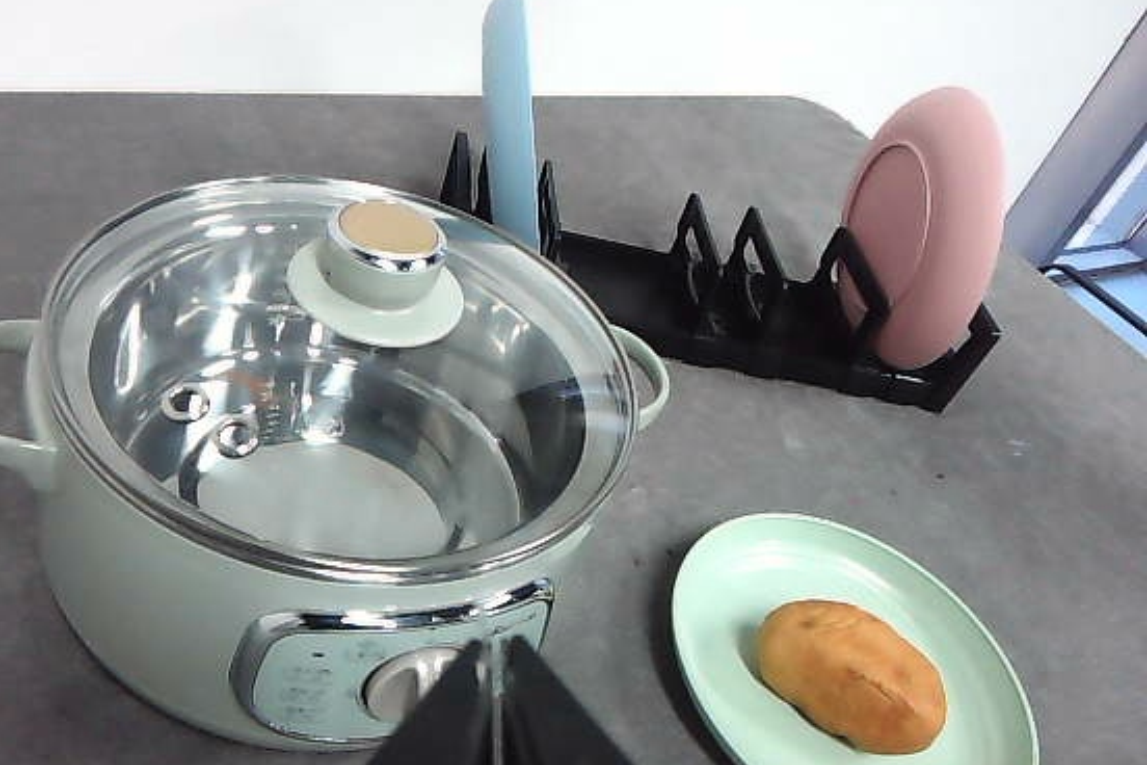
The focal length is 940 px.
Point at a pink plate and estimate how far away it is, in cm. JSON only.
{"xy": [919, 221], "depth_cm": 63.6}
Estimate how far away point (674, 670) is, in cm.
49.8
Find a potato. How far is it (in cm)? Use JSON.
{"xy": [850, 672], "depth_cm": 46.3}
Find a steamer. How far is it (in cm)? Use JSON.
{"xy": [318, 481], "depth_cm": 49.8}
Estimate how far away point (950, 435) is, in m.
0.725
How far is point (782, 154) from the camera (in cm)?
103.9
